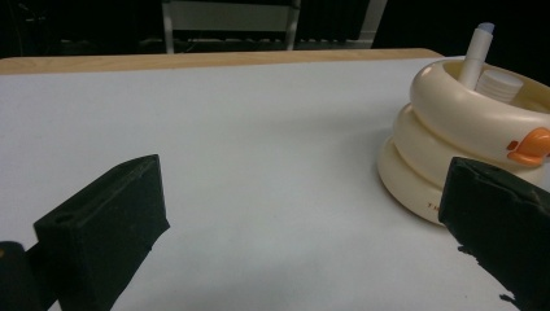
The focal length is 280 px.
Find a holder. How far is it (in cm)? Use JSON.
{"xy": [454, 136], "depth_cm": 17.4}
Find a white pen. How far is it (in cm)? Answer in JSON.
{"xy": [476, 52], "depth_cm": 20.3}
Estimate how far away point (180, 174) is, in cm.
21.7
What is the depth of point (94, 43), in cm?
160.9
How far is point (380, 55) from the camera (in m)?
0.579
